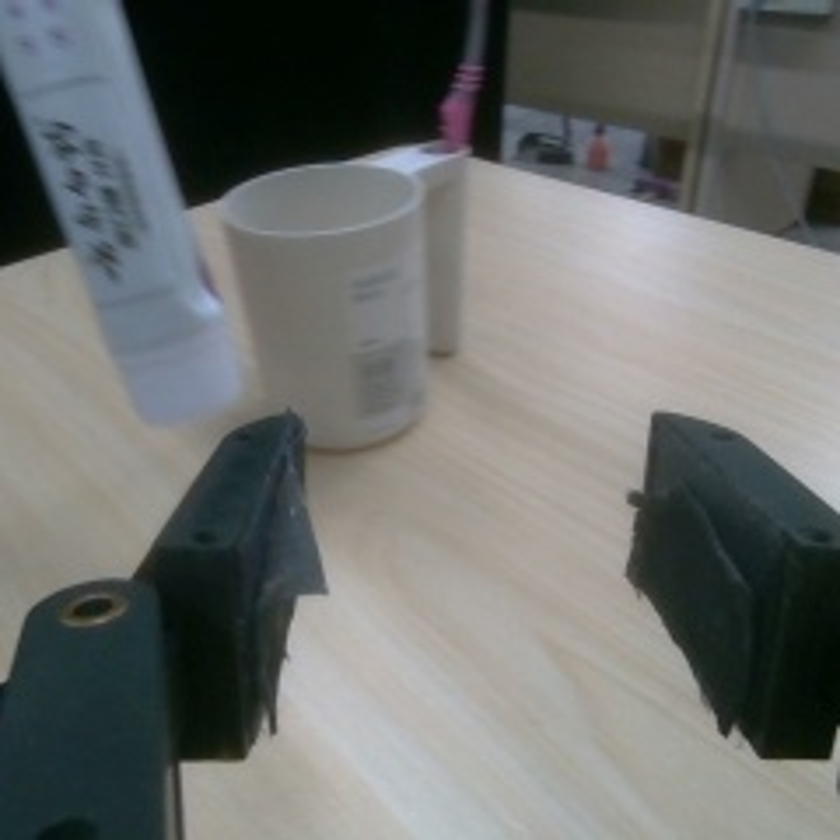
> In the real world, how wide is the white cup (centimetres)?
6.7
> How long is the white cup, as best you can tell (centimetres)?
11.7
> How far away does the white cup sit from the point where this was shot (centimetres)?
27.3
